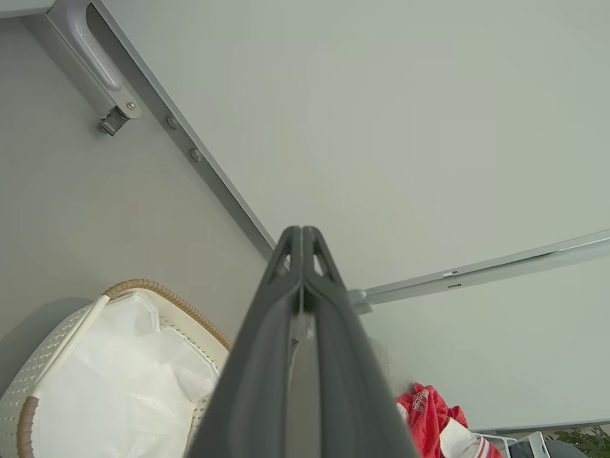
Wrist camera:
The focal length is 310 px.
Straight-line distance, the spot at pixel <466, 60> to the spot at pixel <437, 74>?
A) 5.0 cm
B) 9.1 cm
A) 5.0 cm
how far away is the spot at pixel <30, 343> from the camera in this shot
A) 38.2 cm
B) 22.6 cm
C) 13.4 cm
A) 38.2 cm
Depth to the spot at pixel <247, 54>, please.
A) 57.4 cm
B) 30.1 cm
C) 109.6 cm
A) 57.4 cm
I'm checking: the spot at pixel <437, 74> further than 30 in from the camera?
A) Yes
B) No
B) No
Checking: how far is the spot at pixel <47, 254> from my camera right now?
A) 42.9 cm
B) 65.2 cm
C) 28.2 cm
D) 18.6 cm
A) 42.9 cm
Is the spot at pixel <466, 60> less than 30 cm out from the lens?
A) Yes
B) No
B) No
